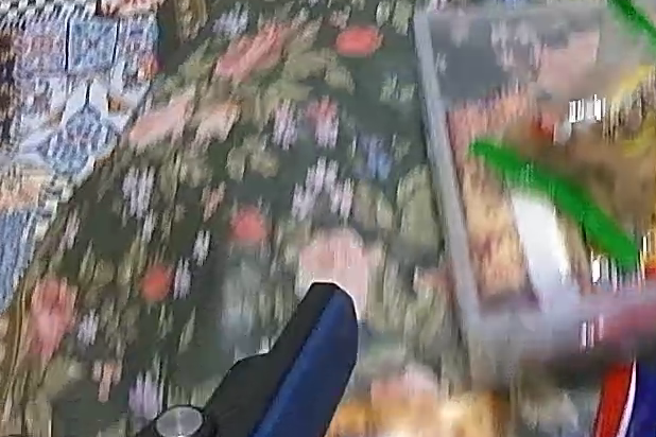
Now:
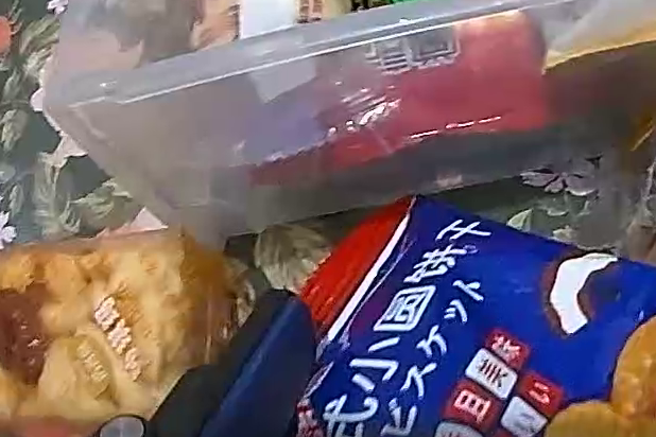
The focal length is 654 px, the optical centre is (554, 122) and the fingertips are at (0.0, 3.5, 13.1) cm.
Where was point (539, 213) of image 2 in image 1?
out of view
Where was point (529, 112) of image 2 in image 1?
out of view
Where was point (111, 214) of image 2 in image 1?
[382, 370]
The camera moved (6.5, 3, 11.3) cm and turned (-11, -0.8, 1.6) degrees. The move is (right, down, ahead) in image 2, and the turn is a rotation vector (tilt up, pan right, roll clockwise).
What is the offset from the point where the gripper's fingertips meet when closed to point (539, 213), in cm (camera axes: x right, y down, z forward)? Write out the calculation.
Same point in image 1: out of view, so can't triangulate
Estimated depth ≈ 15.7 cm
Right of the camera = (x - centre x) · depth / focal length = (539 - 554) · 15.7 / 654 = -0.4 cm
Down from the camera = (y - centre y) · depth / focal length = (213 - 122) · 15.7 / 654 = 2.2 cm
Offset = (right, down, depth) - fingertips = (-0.4, 2.2, 15.7) - (0.0, 3.5, 13.1) = (-0.4, -1.3, 2.6) cm
Between the fingers? no
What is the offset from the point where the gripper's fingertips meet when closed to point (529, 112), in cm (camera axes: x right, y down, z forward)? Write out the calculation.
Same point in image 1: out of view, so can't triangulate
Estimated depth ≈ 13.8 cm
Right of the camera = (x - centre x) · depth / focal length = (529 - 554) · 13.8 / 654 = -0.5 cm
Down from the camera = (y - centre y) · depth / focal length = (112 - 122) · 13.8 / 654 = -0.2 cm
Offset = (right, down, depth) - fingertips = (-0.5, -0.2, 13.8) - (0.0, 3.5, 13.1) = (-0.5, -3.7, 0.7) cm
Between the fingers? no
